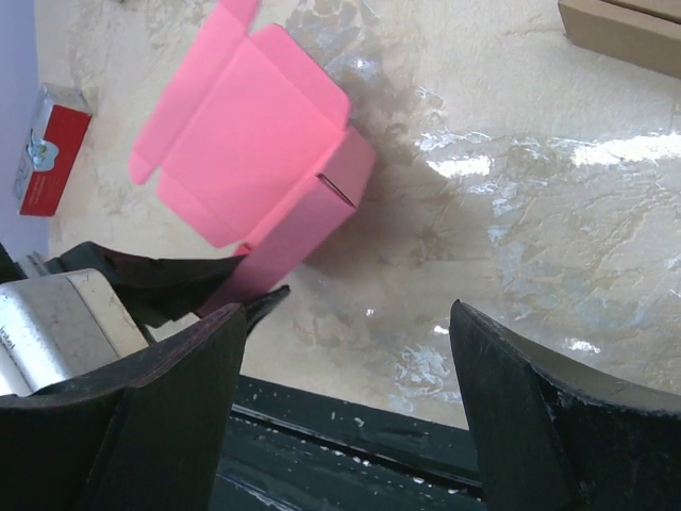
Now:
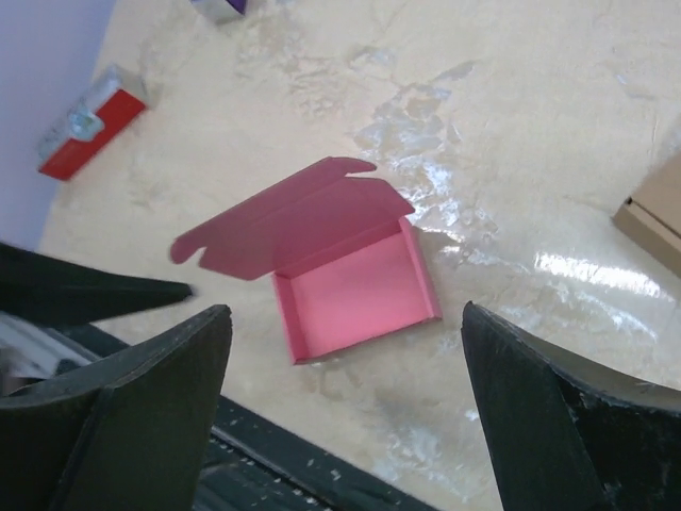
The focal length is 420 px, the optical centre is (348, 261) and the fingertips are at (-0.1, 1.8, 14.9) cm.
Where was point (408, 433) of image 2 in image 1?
[411, 359]
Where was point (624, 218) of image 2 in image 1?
[570, 23]
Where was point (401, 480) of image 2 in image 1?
[418, 409]
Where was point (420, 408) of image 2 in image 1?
[416, 328]
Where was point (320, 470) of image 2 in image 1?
[344, 420]
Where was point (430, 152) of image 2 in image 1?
[351, 46]
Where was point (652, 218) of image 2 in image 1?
[599, 2]
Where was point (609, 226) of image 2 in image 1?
[565, 46]
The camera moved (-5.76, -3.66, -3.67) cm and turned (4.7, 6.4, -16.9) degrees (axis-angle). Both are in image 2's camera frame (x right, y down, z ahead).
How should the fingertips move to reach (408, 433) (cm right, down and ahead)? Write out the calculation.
Match in image 1: (411, 359)
Lens distortion: small
With the camera's turn undone = (411, 359) rotated by (-4.7, -6.4, 16.9) degrees = (328, 402)
Disparity in x = 328 - 408 = -80 px
Pixels from centre = 328 - 348 = -20 px
Depth = (focal length * move right - pixels from centre * move ahead) / disparity = (420 * (-5.76) - (-20) * (-3.67)) / (-80) = (-2419.2 - 73.4) / (-80) = -2492.6 / (-80) = 31.2 cm
Right of the camera = (x - centre x) * depth / focal length = (408 - 348) * 31.2 / 420 = 4.5 cm
Down from the camera = (y - centre y) * depth / focal length = (433 - 261) * 31.2 / 420 = 12.8 cm
Offset = (right, down, depth) - fingertips = (4.5, 12.8, 31.2) - (-0.1, 1.8, 14.9) = (4.6, 11.0, 16.3) cm
If I closed now, would that point be between the fingertips? no
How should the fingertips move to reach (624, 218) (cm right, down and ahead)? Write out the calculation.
Match in image 1: (570, 23)
Lens distortion: small
With the camera's turn undone = (570, 23) rotated by (-4.7, -6.4, 16.9) degrees = (556, 138)
Disparity in y = 138 - 218 = -80 px
Pixels from centre = 138 - 261 = -123 px
Depth = (focal length * move down - pixels from centre * move ahead) / disparity = (420 * (-3.66) - (-123) * (-3.67)) / (-80) = (-1537.2 - 451.41) / (-80) = -1988.61 / (-80) = 24.9 cm
Right of the camera = (x - centre x) * depth / focal length = (624 - 348) * 24.9 / 420 = 16.4 cm
Down from the camera = (y - centre y) * depth / focal length = (218 - 261) * 24.9 / 420 = -2.5 cm
Offset = (right, down, depth) - fingertips = (16.4, -2.5, 24.9) - (-0.1, 1.8, 14.9) = (16.5, -4.3, 10.0) cm
If I closed now, would that point be between the fingertips? no
